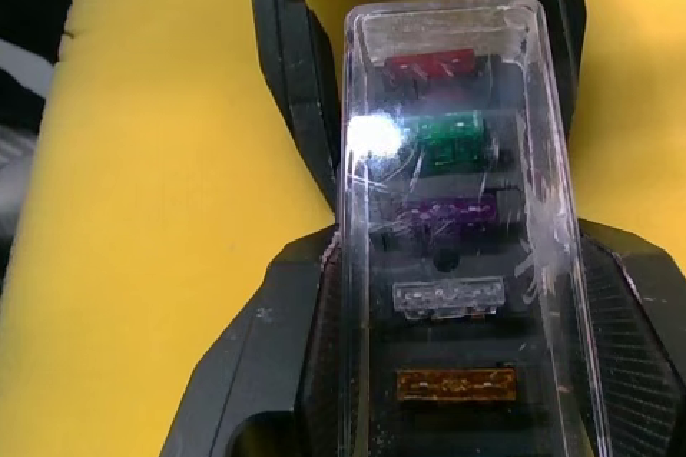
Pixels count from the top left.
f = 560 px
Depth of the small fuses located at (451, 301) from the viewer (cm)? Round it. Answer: About 9 centimetres.
